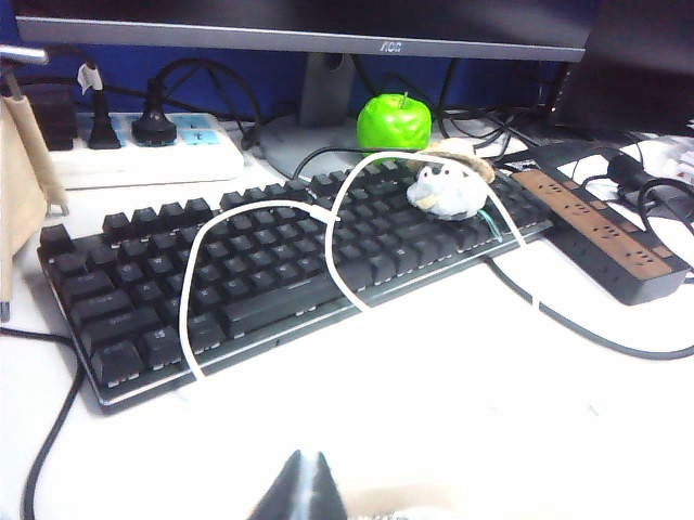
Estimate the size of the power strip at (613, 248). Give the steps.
Physical span ≈ 19.8 cm
Endpoints: (523, 171), (667, 294)
Apparent span = sqrt((667 - 523)^2 + (294 - 171)^2) = 189 px
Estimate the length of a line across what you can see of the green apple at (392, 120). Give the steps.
Physical span ≈ 7.7 cm
Endpoints: (358, 119), (431, 122)
Apparent span = sqrt((431 - 358)^2 + (122 - 119)^2) = 73 px
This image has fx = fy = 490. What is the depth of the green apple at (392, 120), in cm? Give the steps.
Depth = focal length * physical span / apparent span = 490 * 7.7 / 73 = 51.7 cm
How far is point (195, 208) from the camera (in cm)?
36.2
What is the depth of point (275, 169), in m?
0.53
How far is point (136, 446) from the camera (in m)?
0.26
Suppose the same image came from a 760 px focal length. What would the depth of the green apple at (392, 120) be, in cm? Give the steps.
Depth = focal length * physical span / apparent span = 760 * 7.7 / 73 = 80.2 cm
